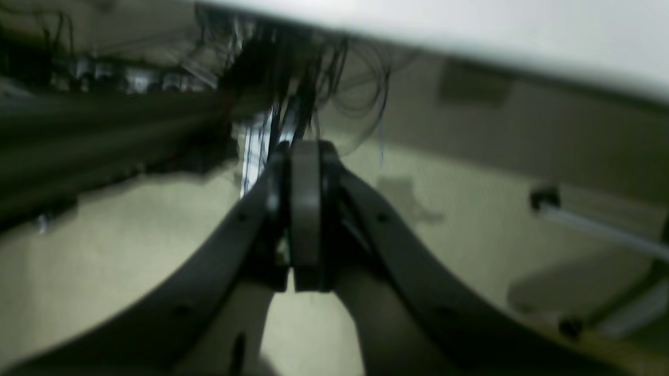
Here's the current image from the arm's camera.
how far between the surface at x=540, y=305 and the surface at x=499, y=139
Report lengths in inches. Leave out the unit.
16.6

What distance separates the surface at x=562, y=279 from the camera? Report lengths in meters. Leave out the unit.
0.859

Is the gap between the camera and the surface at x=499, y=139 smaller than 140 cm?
Yep

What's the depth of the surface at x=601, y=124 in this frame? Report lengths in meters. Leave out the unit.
0.744

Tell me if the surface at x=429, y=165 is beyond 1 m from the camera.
Nope

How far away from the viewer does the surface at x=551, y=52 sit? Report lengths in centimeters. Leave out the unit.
15.9

